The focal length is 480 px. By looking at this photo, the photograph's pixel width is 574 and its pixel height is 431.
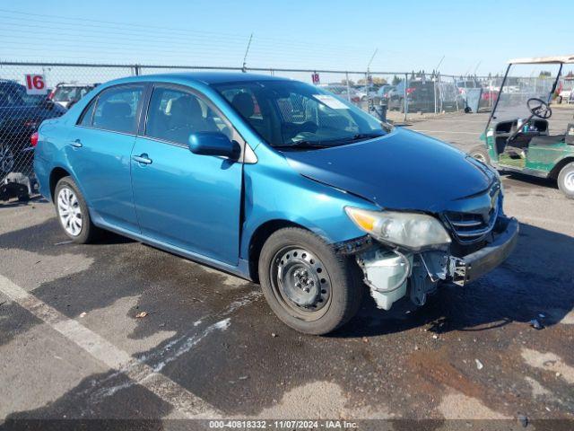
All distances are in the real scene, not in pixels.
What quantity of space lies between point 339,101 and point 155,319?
2506mm

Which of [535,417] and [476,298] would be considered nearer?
[535,417]

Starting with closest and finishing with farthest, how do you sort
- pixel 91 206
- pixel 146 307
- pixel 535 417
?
pixel 535 417 → pixel 146 307 → pixel 91 206

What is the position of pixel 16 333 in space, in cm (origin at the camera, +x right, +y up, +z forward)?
(-196, -85, 346)

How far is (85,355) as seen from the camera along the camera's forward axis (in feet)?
10.4

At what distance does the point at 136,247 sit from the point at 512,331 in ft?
12.0

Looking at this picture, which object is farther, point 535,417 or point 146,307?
point 146,307

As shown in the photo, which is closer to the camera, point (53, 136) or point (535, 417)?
point (535, 417)

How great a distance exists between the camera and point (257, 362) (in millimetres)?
3029

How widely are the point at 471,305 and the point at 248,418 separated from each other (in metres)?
2.02

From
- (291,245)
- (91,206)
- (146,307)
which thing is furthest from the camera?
(91,206)

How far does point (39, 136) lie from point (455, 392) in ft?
16.0

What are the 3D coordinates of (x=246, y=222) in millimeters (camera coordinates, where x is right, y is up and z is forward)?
(-286, -47, 3348)

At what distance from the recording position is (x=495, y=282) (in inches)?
161

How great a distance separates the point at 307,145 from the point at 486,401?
1.99m

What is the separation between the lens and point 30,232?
5.79 metres

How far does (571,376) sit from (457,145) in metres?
9.95

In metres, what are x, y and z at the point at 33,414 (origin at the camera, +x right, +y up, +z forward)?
(-1.39, -1.09, 2.62)

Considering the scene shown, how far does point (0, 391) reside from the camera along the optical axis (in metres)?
2.82

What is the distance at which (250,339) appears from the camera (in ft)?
10.8

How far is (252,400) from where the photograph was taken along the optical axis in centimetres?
269

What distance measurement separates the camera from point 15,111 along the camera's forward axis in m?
8.93

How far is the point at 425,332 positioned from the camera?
332 centimetres
